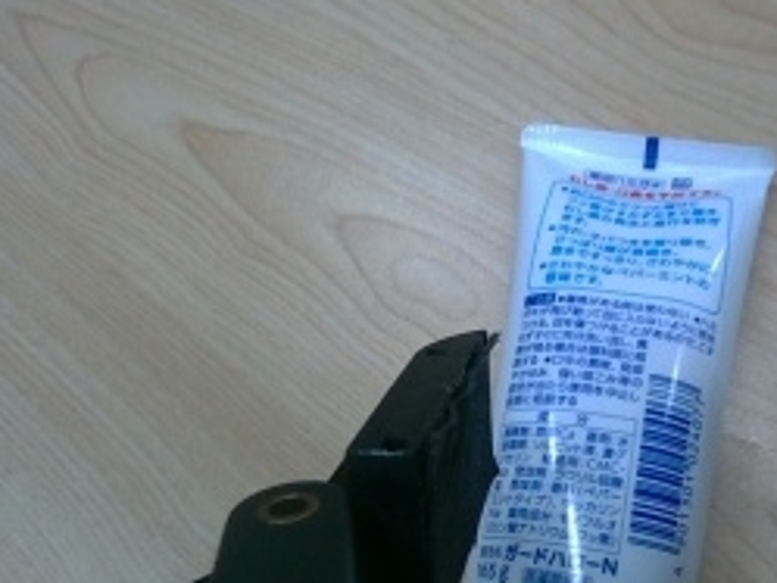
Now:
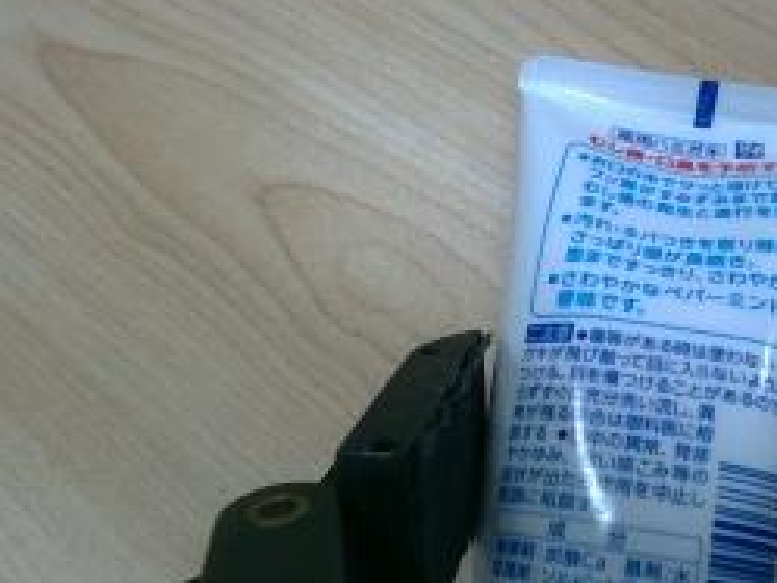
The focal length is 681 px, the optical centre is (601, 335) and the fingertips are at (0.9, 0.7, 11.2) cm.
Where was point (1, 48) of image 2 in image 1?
[156, 129]
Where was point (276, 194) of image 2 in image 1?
[348, 223]
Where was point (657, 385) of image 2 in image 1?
[610, 328]
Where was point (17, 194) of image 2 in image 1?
[164, 228]
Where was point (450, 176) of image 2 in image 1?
[472, 207]
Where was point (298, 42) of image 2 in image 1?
[364, 118]
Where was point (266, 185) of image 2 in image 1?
[342, 217]
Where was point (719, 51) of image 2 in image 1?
[663, 117]
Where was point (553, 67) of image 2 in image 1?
[545, 131]
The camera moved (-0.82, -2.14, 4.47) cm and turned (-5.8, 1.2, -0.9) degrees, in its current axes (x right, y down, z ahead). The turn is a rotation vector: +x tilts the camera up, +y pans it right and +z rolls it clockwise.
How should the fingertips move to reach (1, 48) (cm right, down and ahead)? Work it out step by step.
Same point in image 1: (156, 129)
Lens distortion: small
With the camera's turn undone = (156, 129) rotated by (5.8, -1.2, 0.9) degrees = (122, 40)
Parallax in x = 122 - 1 = 121 px
Pixels from centre = 122 - 601 = -479 px
Depth = (focal length × move right - pixels from centre × move ahead) / parallax = (681 × (-0.82) - (-479) × 4.47) / 121 = (-558.42 - (-2141.13)) / 121 = 1582.71 / 121 = 13.1 cm
Right of the camera = (x - centre x) × depth / focal length = (1 - 601) × 13.1 / 681 = -11.5 cm
Down from the camera = (y - centre y) × depth / focal length = (48 - 335) × 13.1 / 681 = -5.5 cm
From the fingertips = (right, down, depth) - fingertips = (-11.5, -5.5, 13.1) - (0.9, 0.7, 11.2) = (-12.4, -6.2, 1.9) cm
Is that point where the fingertips would close? no
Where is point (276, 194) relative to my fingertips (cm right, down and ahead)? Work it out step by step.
Same point in image 1: (348, 223)
Lens distortion: small
With the camera's turn undone = (348, 223) rotated by (5.8, -1.2, 0.9) degrees = (328, 145)
Parallax in x = 328 - 276 = 52 px
Pixels from centre = 328 - 601 = -273 px
Depth = (focal length × move right - pixels from centre × move ahead) / parallax = (681 × (-0.82) - (-273) × 4.47) / 52 = (-558.42 - (-1220.31)) / 52 = 661.89 / 52 = 12.7 cm
Right of the camera = (x - centre x) × depth / focal length = (276 - 601) × 12.7 / 681 = -6.1 cm
Down from the camera = (y - centre y) × depth / focal length = (194 - 335) × 12.7 / 681 = -2.6 cm
From the fingertips = (right, down, depth) - fingertips = (-6.1, -2.6, 12.7) - (0.9, 0.7, 11.2) = (-7.0, -3.3, 1.5) cm
Is that point where the fingertips would close? no
